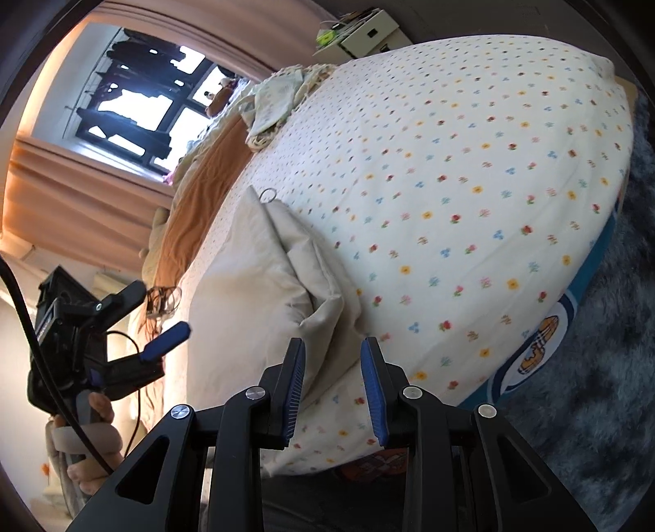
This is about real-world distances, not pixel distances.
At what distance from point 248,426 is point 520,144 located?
25.0 centimetres

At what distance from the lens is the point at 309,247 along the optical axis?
23.0cm

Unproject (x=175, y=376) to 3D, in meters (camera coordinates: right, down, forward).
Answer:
(-0.487, 0.289, 0.638)

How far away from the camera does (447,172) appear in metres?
0.188

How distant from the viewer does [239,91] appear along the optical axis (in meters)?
1.475

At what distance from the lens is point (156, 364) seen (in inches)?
8.21

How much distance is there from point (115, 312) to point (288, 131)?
1.964 ft

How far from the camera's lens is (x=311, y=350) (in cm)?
17.6

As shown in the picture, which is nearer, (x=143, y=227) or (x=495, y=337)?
(x=495, y=337)

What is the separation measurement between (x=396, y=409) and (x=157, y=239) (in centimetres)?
166.8

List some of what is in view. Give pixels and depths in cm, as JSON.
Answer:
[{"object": "flower-dotted bed sheet", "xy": [471, 172], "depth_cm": 17.1}]

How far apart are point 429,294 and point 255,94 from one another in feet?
3.538

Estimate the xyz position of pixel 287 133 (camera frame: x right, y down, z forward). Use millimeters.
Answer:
(-113, -385, 559)

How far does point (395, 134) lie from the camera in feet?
0.827

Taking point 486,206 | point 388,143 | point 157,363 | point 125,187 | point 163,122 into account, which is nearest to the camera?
point 486,206

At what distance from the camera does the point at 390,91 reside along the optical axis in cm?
29.4

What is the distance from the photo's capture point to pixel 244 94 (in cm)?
127.3
